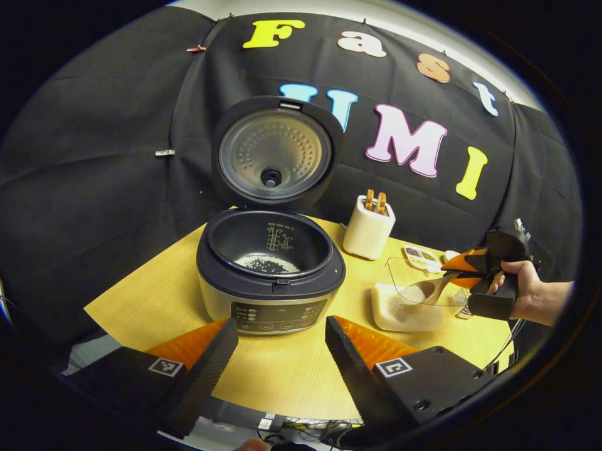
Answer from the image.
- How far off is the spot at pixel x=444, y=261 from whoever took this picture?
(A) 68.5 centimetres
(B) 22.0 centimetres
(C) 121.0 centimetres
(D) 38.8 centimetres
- A
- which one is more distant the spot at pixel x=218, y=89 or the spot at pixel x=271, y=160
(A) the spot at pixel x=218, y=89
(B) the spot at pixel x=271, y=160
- A
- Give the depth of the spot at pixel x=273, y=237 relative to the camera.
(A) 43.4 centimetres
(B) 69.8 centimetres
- A
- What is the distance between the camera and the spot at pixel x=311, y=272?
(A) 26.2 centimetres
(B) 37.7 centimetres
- A
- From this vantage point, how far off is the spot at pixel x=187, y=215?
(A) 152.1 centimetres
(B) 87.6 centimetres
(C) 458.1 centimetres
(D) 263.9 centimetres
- B
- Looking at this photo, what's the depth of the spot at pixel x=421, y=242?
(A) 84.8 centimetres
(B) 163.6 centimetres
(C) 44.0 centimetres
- A
